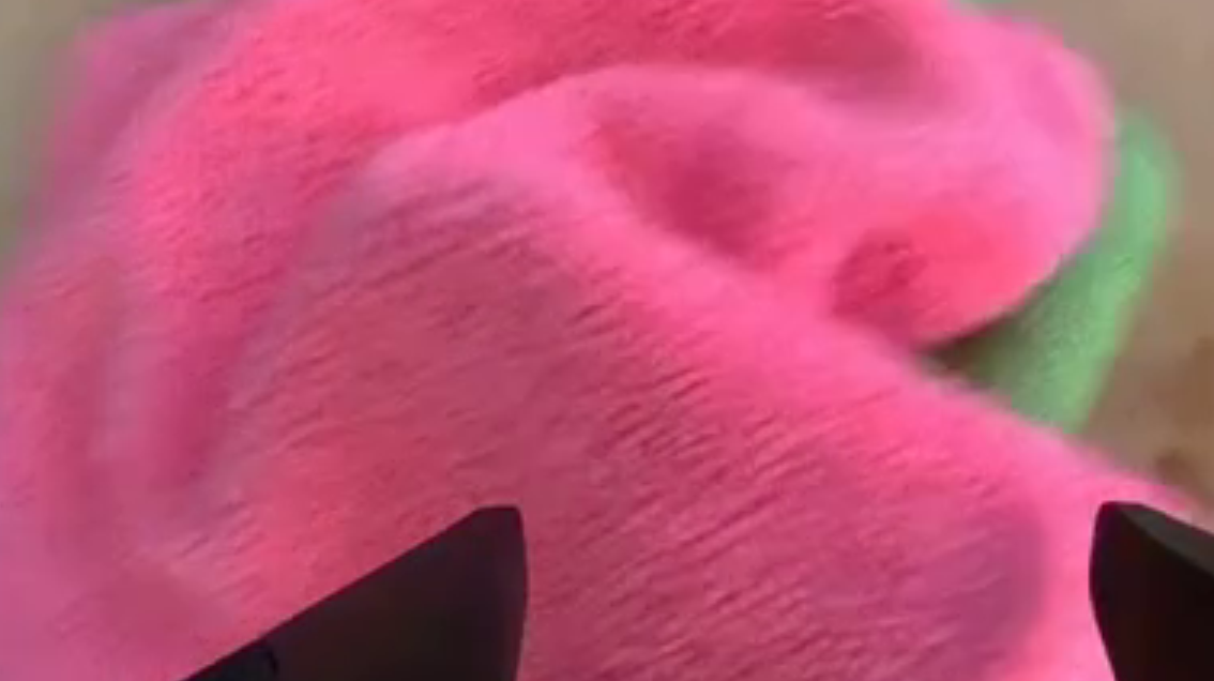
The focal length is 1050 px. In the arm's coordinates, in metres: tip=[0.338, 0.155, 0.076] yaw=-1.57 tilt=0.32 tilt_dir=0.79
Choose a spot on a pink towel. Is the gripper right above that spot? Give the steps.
Pink towel: at (637, 371)
Where the gripper would land: (836, 522)
Error right in the image ≈ -0.023 m
Error up in the image ≈ 0.016 m
Image right, in the arm's axes = (cos(yaw), sin(yaw)) = (cos(-1.57), sin(-1.57)) = (0.001, -1.000)
Image up, in the arm's axes = (-sin(yaw), cos(yaw)) = (1.000, 0.001)
Move = error right × image right + error up × image up = -0.023 × (0.001, -1.000) + 0.016 × (1.000, 0.001) = (0.016, 0.023) m
Target = tip + move = (0.338, 0.155) + (0.016, 0.023) = (0.354, 0.178) m
Distance to move = √(0.016² + 0.023²) = 0.028 m
Lined up (within 0.02 m)? 0.028 ≥ 0.02, so no
